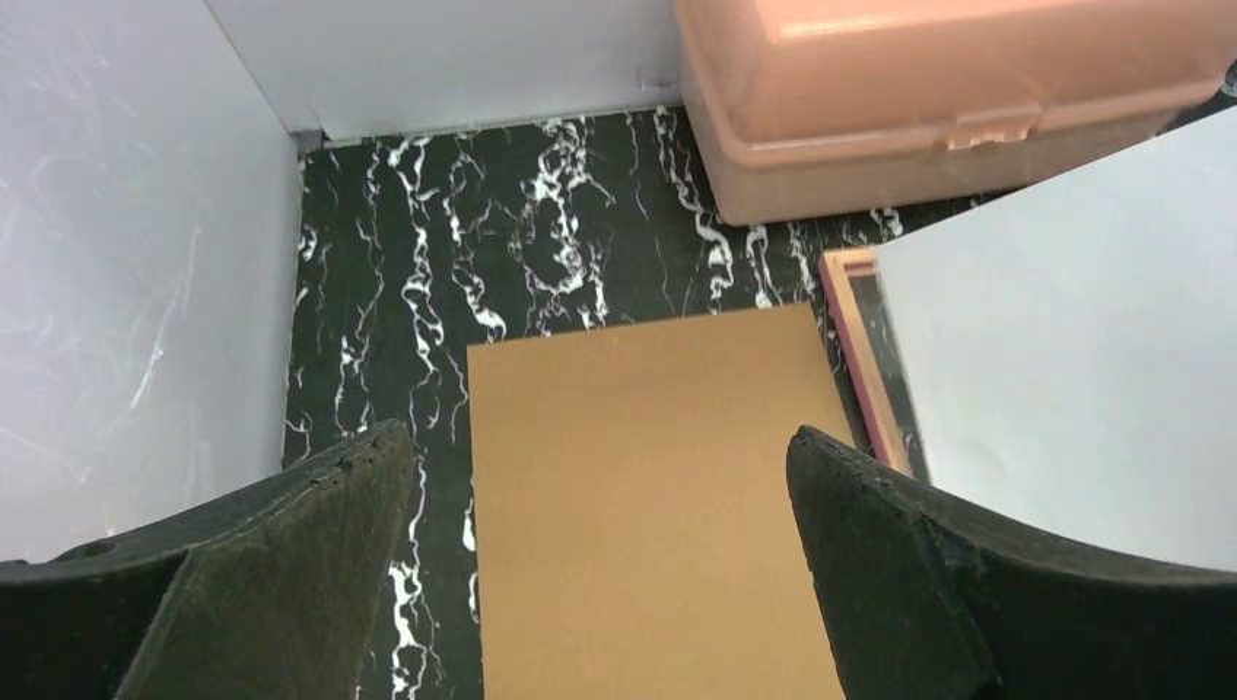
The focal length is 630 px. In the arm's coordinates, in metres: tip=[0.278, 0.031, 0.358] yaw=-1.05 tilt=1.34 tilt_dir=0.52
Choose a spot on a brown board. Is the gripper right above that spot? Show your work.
Brown board: pixel (651, 601)
Going straight down, the gripper lands at: (604, 591)
Offset right in the picture ≈ 0.034 m
Offset up in the picture ≈ -0.008 m
Picture right, in the arm's axes = (cos(yaw), sin(yaw)) = (cos(-1.05), sin(-1.05)) = (0.498, -0.867)
Picture up, in the arm's axes = (-sin(yaw), cos(yaw)) = (0.867, 0.498)
Move = offset right · picture right + offset up · picture up = 0.034 · (0.498, -0.867) + (-0.008) · (0.867, 0.498) = (0.010, -0.033) m
Target = tip + move = (0.278, 0.031) + (0.010, -0.033) = (0.288, -0.002) m
Length of the move = √(0.010² + (-0.033)²) = 0.034 m
Lined up (within 0.02 m)? 0.034 ≥ 0.02, so no
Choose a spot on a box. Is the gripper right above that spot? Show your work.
Box: pixel (870, 102)
Going straight down, the gripper lands at: (604, 591)
Offset right in the picture ≈ 0.199 m
Offset up in the picture ≈ 0.329 m
Picture right, in the arm's axes = (cos(yaw), sin(yaw)) = (cos(-1.05), sin(-1.05)) = (0.498, -0.867)
Picture up, in the arm's axes = (-sin(yaw), cos(yaw)) = (0.867, 0.498)
Move = offset right · picture right + offset up · picture up = 0.199 · (0.498, -0.867) + 0.329 · (0.867, 0.498) = (0.384, -0.009) m
Target = tip + move = (0.278, 0.031) + (0.384, -0.009) = (0.662, 0.022) m
Length of the move = √(0.384² + (-0.009)²) = 0.384 m
Lined up (within 0.02 m)? 0.384 ≥ 0.02, so no
